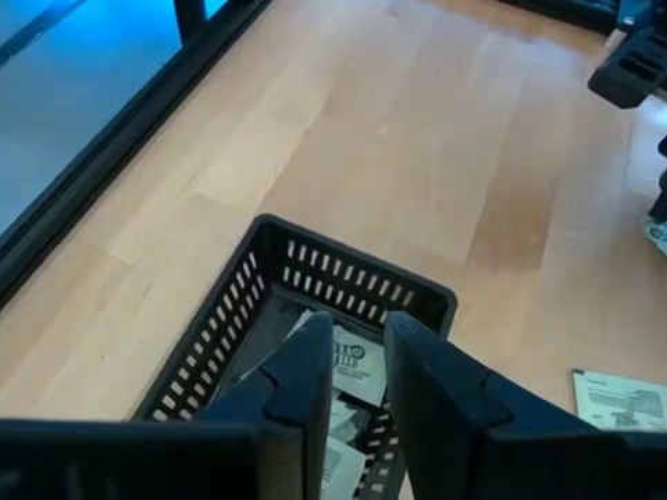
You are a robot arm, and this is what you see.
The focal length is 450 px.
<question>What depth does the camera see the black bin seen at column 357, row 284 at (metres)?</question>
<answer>roughly 0.250 m</answer>
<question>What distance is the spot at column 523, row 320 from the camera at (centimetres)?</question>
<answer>roughly 28.9 cm</answer>
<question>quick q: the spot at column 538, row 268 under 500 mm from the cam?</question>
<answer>yes</answer>
